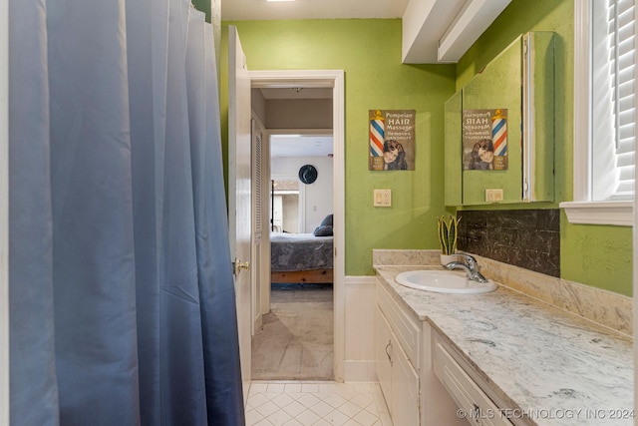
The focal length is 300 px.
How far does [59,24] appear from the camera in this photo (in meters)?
0.48

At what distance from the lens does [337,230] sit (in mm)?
2121

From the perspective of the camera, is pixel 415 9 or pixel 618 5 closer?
pixel 618 5

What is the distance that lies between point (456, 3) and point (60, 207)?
6.17 feet

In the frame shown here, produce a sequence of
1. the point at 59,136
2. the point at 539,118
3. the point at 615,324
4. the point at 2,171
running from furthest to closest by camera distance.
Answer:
the point at 539,118 > the point at 615,324 > the point at 59,136 > the point at 2,171

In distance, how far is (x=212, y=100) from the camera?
40.4 inches

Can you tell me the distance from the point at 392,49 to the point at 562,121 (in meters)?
1.29

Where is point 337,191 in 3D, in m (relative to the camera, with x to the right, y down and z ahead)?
(0.13, -0.15, 2.11)

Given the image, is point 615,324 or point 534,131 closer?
point 615,324

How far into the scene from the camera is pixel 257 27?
2.11 metres

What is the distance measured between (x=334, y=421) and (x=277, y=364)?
76 cm

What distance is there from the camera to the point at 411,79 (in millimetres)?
2127

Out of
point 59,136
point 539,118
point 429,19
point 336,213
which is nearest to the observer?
point 59,136

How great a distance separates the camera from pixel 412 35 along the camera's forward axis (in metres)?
1.89

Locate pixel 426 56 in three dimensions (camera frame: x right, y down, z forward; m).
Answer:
(0.72, -1.05, 2.04)

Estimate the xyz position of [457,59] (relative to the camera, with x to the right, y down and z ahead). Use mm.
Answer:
(932, -1037, 2047)

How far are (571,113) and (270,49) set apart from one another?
178 centimetres

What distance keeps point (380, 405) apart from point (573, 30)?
210 centimetres

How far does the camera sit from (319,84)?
2.14m

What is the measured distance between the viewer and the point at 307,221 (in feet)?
25.5

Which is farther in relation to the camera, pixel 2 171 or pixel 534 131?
pixel 534 131

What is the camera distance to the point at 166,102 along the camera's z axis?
789 millimetres

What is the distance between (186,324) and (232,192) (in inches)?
28.2
